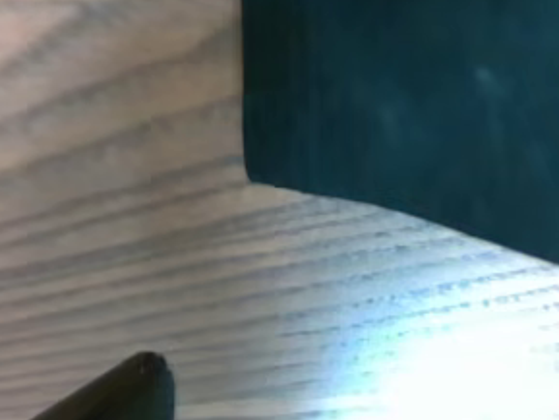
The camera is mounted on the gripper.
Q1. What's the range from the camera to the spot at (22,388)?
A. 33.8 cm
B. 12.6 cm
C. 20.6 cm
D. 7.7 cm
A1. C.

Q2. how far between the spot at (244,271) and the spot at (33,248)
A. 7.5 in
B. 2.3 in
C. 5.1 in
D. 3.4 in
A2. B.

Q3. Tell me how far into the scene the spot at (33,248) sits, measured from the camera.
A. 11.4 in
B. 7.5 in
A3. B.

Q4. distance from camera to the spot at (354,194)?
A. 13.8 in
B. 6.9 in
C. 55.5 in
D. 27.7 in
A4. B.

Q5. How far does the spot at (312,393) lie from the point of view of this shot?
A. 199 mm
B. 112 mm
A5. A.

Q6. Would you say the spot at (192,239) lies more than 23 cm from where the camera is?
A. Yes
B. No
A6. B.

